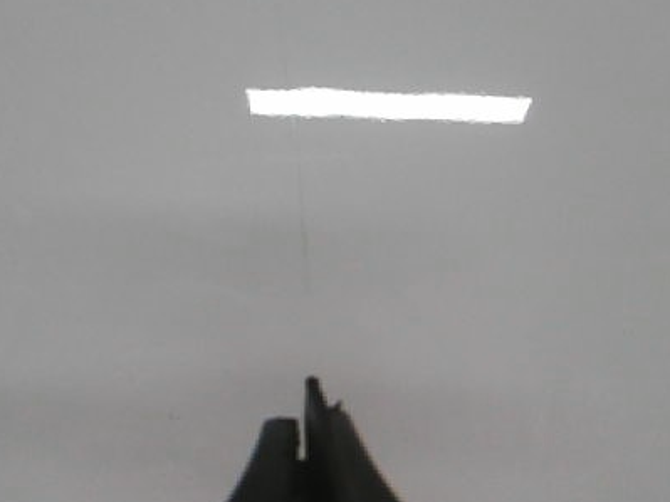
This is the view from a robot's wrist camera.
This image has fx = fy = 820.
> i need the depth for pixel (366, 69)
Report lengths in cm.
About 30.4 centimetres.
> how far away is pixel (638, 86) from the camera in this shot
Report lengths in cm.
Roughly 30.8 centimetres.
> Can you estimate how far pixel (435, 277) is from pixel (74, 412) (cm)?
Approximately 14.9 centimetres.
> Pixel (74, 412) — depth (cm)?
I'd say 31.8 centimetres.
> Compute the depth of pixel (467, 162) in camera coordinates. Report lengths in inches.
Roughly 12.2 inches.
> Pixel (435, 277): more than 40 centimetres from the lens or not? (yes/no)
No
